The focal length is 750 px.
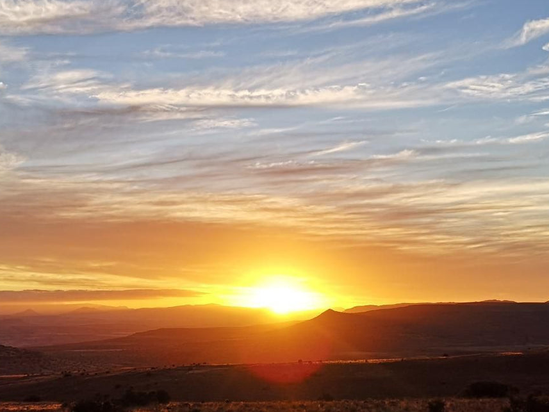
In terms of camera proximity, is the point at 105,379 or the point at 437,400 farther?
the point at 105,379

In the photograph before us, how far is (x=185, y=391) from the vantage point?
50.3 m

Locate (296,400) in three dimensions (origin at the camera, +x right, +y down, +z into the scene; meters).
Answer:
(1.23, 11.09, 43.12)

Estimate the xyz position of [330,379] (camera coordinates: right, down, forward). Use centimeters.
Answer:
(381, 1191, 5174)

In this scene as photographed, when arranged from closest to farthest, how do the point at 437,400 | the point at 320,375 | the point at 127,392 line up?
the point at 437,400
the point at 127,392
the point at 320,375

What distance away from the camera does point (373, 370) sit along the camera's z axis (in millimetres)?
55033

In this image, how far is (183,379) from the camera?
181 feet

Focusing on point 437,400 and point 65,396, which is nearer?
point 437,400

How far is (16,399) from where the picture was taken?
50.0 meters

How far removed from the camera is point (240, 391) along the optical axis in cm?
4973

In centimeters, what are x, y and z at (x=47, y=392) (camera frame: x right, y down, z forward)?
(-1595, 1310, 5263)

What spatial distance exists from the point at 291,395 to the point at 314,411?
1491cm

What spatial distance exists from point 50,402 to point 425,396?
901 inches

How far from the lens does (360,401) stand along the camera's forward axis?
39299 millimetres

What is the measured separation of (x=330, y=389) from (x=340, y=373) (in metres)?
6.22

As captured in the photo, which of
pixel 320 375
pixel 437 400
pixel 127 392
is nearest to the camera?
pixel 437 400

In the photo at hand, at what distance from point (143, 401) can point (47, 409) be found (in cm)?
601

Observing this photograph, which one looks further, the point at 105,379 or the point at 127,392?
the point at 105,379

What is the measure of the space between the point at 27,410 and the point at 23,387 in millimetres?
21571

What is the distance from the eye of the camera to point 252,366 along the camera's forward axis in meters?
60.1

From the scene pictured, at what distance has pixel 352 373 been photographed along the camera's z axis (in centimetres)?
5416

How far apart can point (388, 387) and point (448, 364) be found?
10229mm

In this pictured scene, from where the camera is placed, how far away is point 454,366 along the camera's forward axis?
56.4m
